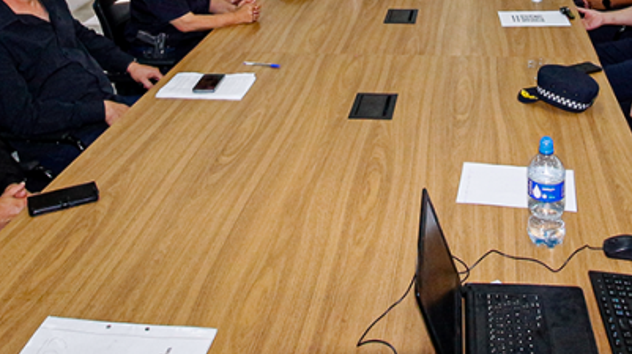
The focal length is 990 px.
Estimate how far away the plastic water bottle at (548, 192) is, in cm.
236.3
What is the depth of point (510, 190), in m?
2.54
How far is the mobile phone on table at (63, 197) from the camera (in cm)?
249.4
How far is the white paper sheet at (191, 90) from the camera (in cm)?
347.9
